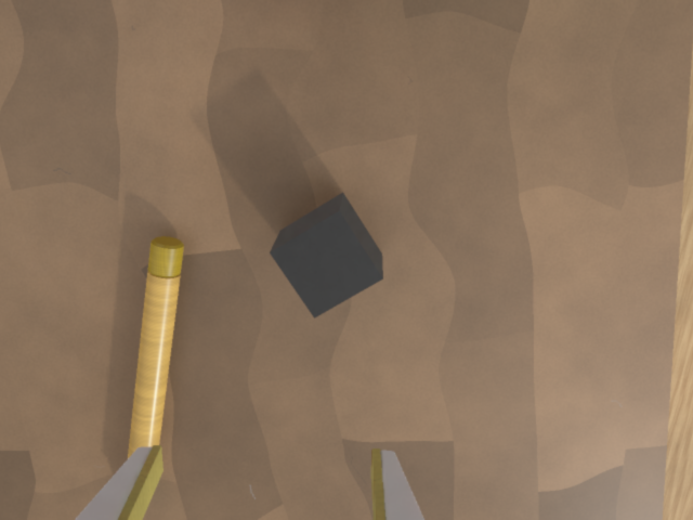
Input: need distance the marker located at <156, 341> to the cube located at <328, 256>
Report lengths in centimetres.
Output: about 8.6 cm
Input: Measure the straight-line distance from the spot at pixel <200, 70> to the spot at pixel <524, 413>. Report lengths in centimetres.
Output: about 19.5 cm
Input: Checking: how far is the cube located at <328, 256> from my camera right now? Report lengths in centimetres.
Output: about 24.5 cm
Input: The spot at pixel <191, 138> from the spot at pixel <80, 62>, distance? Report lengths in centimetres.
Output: about 4.9 cm
